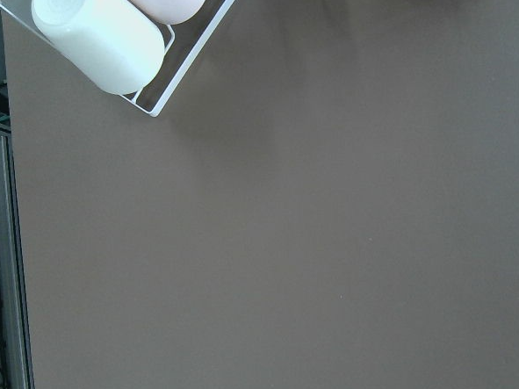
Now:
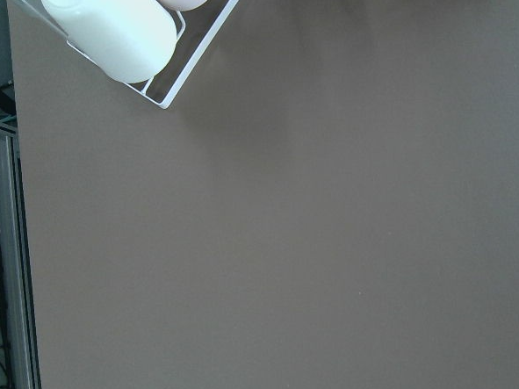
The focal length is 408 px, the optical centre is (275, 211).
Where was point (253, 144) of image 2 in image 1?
[240, 152]
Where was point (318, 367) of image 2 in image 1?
[301, 367]
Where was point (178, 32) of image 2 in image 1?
[166, 45]
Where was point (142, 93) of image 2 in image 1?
[132, 102]
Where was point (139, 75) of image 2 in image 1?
[128, 87]
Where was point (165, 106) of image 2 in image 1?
[155, 114]
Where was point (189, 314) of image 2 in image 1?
[177, 316]
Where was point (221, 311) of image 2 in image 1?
[209, 313]
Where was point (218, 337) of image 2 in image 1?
[205, 338]
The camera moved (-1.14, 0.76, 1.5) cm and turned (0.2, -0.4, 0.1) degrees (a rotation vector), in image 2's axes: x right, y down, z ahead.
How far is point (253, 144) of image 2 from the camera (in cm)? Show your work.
Match in image 1: (240, 152)
Lens distortion: small
With the camera's turn undone = (240, 152) rotated by (-0.2, 0.4, -0.1) degrees = (243, 154)
Disparity in x = 243 - 253 = -10 px
Pixels from centre = 243 - 275 = -32 px
Depth = (focal length * move right - pixels from centre * move ahead) / disparity = (408 * (-1.14) - (-32) * 1.5) / (-10) = (-465.12 - (-48)) / (-10) = -417.12 / (-10) = 41.7 cm
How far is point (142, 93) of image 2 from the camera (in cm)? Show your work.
Match in image 1: (132, 102)
Lens distortion: small
With the camera's turn undone = (132, 102) rotated by (-0.2, 0.4, -0.1) degrees = (135, 104)
Disparity in y = 104 - 93 = 11 px
Pixels from centre = 104 - 211 = -107 px
Depth = (focal length * move down - pixels from centre * move ahead) / disparity = (408 * 0.76 - (-107) * 1.5) / 11 = (310.08 - (-160.5)) / 11 = 470.58 / 11 = 42.8 cm
